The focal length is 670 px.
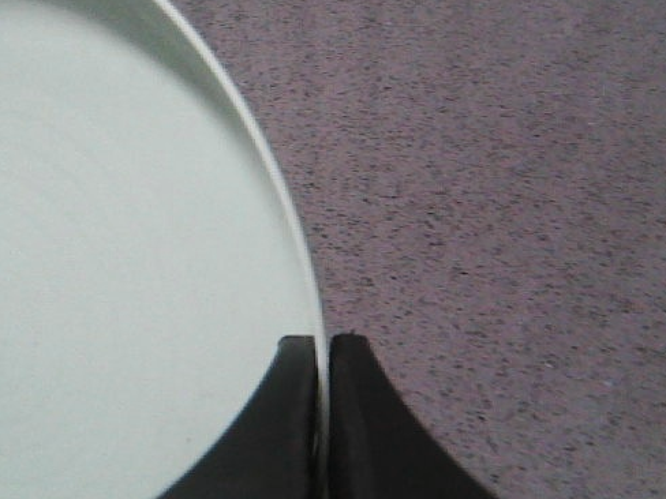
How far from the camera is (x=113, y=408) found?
0.13 metres

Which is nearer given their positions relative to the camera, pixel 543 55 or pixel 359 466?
pixel 359 466

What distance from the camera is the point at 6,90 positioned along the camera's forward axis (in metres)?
0.16

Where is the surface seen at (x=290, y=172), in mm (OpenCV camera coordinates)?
(-23, -41, 355)

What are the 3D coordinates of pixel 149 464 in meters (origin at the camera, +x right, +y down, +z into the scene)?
(-0.029, 0.033, 0.107)

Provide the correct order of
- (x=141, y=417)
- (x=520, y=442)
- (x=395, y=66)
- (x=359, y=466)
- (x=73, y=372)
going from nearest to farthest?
(x=359, y=466) < (x=141, y=417) < (x=73, y=372) < (x=520, y=442) < (x=395, y=66)

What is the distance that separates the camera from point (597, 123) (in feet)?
1.23

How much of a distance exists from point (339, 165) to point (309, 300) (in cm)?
22.4

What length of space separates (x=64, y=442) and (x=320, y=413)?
0.04 metres

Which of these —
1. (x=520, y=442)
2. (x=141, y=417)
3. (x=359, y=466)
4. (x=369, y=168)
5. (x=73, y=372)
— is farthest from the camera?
(x=369, y=168)

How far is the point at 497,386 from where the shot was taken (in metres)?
0.28

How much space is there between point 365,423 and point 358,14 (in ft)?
1.34

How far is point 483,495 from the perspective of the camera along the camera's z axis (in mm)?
69

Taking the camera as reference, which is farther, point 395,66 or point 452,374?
point 395,66

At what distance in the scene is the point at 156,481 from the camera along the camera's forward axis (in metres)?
0.10

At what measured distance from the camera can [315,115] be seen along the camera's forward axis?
385 millimetres

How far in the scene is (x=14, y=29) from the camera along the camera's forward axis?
15.5cm

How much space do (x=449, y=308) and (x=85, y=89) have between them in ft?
0.63

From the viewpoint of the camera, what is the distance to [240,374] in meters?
0.13

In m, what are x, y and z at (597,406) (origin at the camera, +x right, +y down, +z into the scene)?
(0.103, 0.061, 0.269)

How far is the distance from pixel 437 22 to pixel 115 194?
1.136 feet

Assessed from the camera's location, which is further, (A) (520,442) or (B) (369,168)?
(B) (369,168)

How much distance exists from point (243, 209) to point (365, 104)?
258 millimetres
